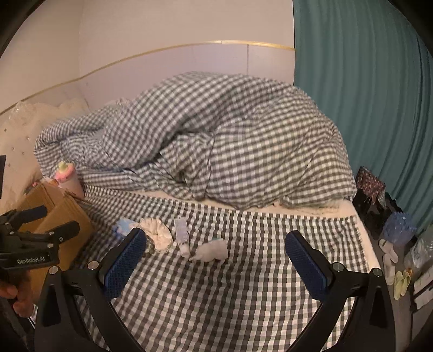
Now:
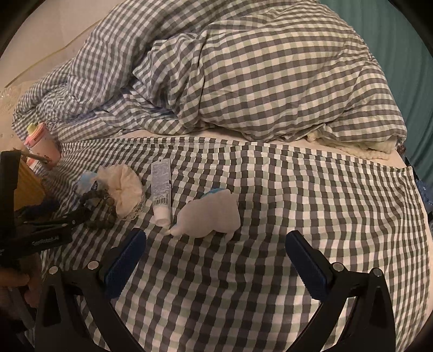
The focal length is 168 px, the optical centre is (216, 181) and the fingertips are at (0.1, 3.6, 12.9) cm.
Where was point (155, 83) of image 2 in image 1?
[178, 168]
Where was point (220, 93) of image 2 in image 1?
[219, 183]
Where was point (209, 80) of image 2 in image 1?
[213, 174]
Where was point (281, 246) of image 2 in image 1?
[249, 267]
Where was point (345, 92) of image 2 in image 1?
[298, 175]
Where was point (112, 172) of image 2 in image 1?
[150, 224]
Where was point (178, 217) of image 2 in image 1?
[194, 252]
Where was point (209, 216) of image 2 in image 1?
[211, 251]
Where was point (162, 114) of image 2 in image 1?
[176, 183]
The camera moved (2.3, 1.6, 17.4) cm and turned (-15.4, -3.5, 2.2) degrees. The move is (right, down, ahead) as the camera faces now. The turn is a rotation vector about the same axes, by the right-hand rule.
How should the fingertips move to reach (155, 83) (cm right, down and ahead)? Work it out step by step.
Match in image 1: (178, 168)
Lens distortion: too large to triangulate
Depth ≈ 21.9 cm
Right of the camera ≈ -9.7 cm
Down from the camera ≈ -15.6 cm
From the fingertips = (right, down, depth) - fingertips = (-9.7, -15.6, 21.9) - (0.1, 3.6, 12.9) = (-9.8, -19.2, 9.0) cm
Between the fingers? no
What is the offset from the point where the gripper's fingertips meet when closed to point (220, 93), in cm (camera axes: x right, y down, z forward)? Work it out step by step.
Match in image 1: (219, 183)
Lens distortion: too large to triangulate
Depth ≈ 19.9 cm
Right of the camera ≈ 0.5 cm
Down from the camera ≈ -11.6 cm
From the fingertips = (right, down, depth) - fingertips = (0.5, -11.6, 19.9) - (0.1, 3.6, 12.9) = (0.4, -15.2, 7.0) cm
Between the fingers? no
